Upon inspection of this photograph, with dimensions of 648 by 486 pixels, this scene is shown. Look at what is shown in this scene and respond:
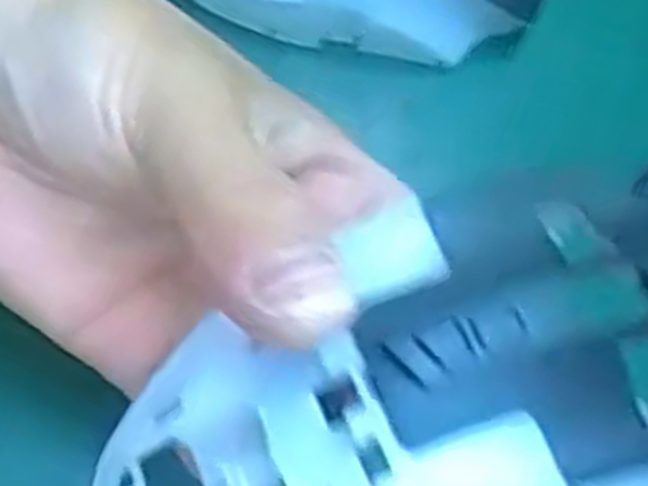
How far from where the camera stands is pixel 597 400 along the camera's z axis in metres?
0.183

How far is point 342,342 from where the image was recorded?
0.593 ft

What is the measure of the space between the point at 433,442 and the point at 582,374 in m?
0.026

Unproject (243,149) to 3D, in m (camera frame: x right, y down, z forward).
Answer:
(-0.013, -0.015, 0.184)

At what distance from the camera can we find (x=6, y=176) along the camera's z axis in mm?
215

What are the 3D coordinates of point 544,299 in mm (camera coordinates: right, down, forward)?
(35, 9, 186)

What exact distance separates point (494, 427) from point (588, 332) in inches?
0.87

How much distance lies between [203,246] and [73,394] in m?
0.126

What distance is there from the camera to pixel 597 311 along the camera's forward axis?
0.618 feet

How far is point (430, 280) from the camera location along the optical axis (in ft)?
0.614

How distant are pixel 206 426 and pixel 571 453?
0.195 feet

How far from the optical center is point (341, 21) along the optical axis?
0.330 meters

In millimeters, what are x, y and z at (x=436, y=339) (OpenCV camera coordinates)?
(17, 15, 180)

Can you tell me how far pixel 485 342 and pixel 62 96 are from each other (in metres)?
0.082

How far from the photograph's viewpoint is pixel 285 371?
0.189 m

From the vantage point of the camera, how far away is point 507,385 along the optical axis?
180 mm

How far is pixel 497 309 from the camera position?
7.20 inches
